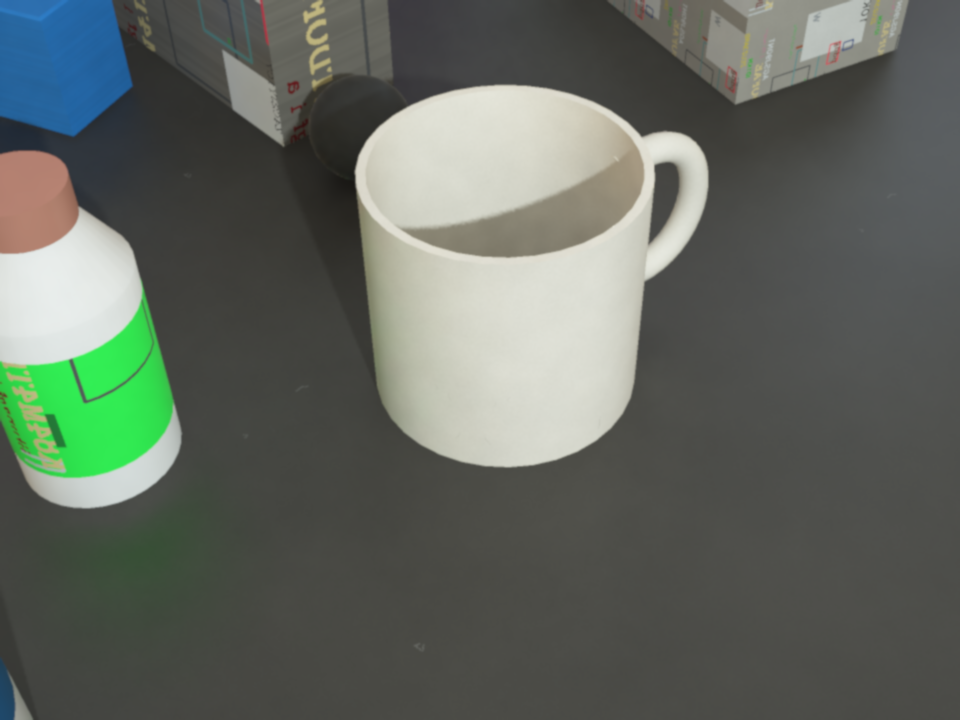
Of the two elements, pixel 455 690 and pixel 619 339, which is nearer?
pixel 455 690

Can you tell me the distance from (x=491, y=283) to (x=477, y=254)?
0.11 m

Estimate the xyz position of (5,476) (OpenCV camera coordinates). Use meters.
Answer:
(-0.156, 0.038, 0.416)

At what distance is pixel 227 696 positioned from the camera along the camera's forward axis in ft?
1.17

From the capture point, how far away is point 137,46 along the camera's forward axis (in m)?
0.60

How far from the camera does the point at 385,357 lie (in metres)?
0.41

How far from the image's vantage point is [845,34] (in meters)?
0.57

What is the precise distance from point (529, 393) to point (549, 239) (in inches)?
3.34

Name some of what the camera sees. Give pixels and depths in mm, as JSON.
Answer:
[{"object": "bottle", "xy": [76, 346], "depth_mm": 360}]

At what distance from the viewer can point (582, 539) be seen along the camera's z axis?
1.292 ft

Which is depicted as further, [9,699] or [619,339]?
[619,339]

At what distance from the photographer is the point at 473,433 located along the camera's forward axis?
406 mm

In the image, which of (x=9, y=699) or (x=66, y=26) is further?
(x=66, y=26)

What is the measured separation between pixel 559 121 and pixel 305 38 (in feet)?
0.49

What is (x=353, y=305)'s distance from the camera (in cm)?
47.2

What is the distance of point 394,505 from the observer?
1.327ft

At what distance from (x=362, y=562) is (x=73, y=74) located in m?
0.28

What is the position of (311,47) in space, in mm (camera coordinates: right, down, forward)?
(-70, -130, 525)
